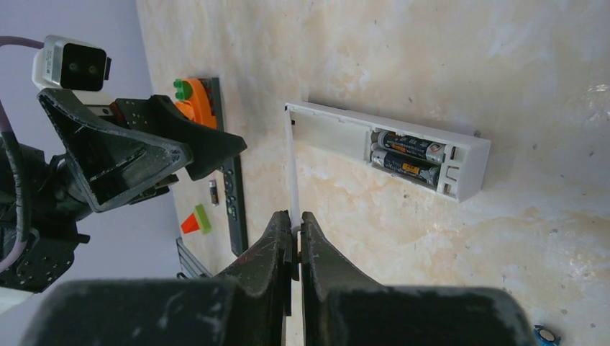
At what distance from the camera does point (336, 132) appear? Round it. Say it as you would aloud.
Eight inches.
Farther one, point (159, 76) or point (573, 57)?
Point (159, 76).
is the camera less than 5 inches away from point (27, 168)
No.
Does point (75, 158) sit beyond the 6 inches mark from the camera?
Yes.
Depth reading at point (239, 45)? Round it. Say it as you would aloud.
Thirteen inches.
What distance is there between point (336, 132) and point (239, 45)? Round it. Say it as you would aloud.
Eight inches.
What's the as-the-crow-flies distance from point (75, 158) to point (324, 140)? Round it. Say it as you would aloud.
Seven inches.
